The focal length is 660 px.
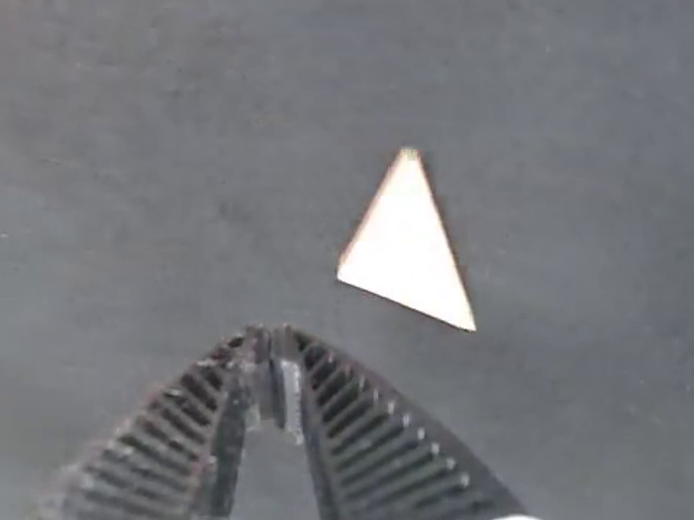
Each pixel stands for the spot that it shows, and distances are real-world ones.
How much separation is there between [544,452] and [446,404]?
3.5 cm

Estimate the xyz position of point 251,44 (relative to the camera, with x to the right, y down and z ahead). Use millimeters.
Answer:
(-21, -47, 141)

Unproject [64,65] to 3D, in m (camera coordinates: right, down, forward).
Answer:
(-0.062, -0.043, 0.142)

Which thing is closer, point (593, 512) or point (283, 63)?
point (283, 63)

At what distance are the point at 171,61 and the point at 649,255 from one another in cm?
12.3

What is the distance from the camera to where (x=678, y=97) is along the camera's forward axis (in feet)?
0.488

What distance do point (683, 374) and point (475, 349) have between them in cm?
5.7

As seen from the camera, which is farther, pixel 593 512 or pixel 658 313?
pixel 593 512

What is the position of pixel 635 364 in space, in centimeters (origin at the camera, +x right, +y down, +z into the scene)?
(7.7, 2.8, 18.3)

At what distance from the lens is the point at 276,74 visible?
0.473 ft

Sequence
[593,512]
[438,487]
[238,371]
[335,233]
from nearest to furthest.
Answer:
[438,487], [238,371], [335,233], [593,512]

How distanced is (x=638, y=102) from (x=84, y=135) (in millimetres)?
125

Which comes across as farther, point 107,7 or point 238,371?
point 107,7

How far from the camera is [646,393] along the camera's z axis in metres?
0.188

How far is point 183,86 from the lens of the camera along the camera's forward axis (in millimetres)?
145

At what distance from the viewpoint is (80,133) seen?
150mm

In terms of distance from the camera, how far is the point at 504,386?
186mm

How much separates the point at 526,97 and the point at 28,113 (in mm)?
112

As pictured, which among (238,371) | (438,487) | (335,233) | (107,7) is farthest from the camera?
(335,233)

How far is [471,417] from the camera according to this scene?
0.627 feet

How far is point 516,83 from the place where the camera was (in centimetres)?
14.6

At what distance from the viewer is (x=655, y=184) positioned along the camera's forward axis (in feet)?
0.520

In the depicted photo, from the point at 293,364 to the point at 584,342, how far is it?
9.6 centimetres
